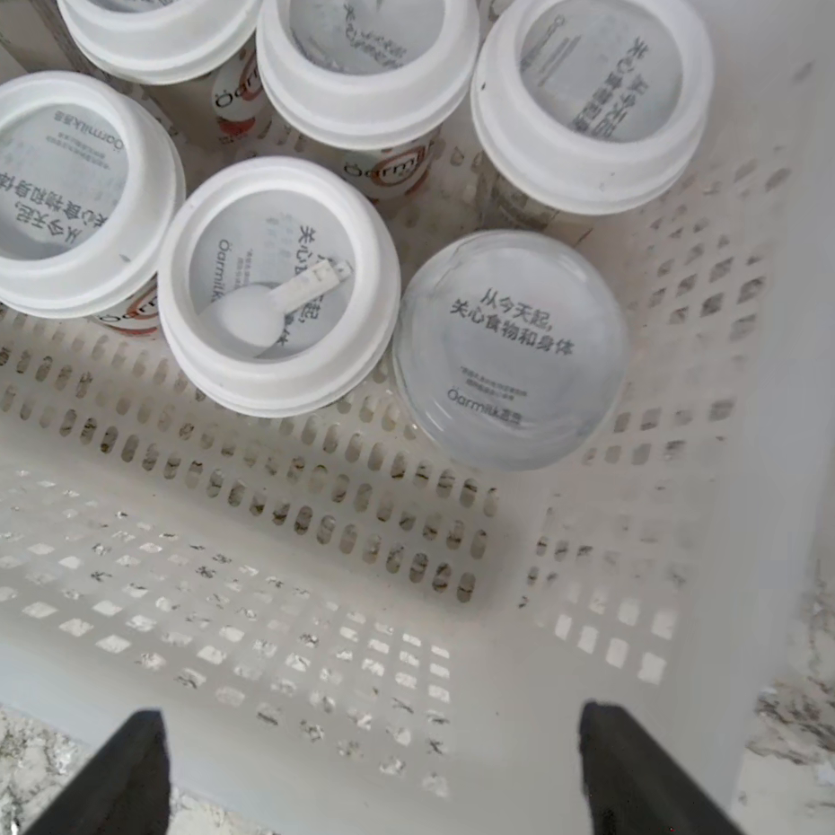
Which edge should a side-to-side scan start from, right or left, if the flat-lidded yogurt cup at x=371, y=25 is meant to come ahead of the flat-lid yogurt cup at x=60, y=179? right
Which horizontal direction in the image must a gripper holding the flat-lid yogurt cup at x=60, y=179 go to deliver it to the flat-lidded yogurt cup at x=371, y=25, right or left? right
